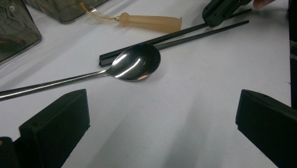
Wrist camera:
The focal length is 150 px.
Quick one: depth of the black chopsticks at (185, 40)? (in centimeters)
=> Around 19.3 centimeters.
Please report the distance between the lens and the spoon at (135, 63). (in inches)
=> Around 5.8 inches.
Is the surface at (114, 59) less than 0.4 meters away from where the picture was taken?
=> Yep.
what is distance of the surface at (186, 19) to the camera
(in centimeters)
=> Around 22.7 centimeters.
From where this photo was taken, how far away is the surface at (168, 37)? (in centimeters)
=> Around 19.1 centimeters.
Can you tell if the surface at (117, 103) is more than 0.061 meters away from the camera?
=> Yep.
